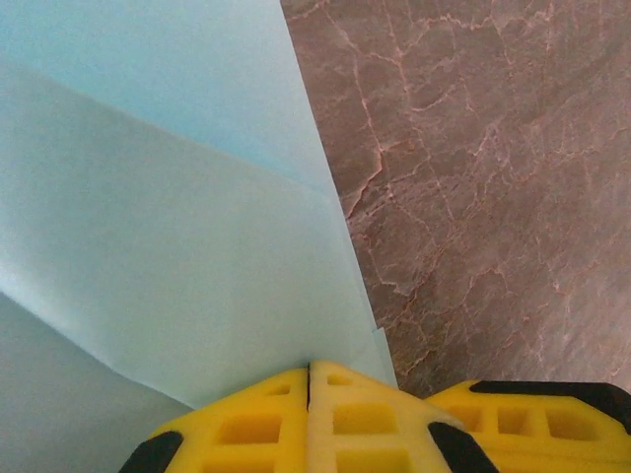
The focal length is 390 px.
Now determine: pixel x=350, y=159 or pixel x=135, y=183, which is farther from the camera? pixel x=350, y=159
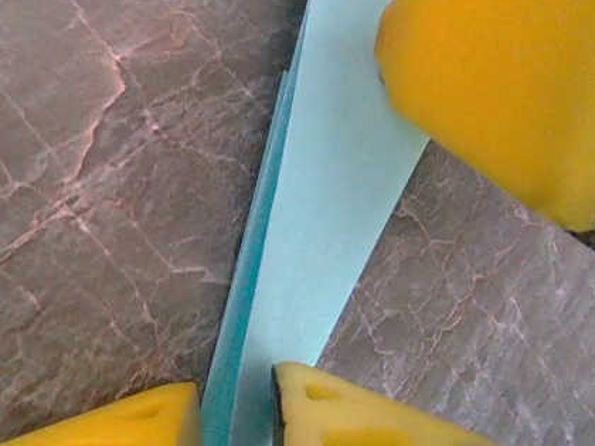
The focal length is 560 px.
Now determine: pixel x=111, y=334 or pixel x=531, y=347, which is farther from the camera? pixel x=531, y=347
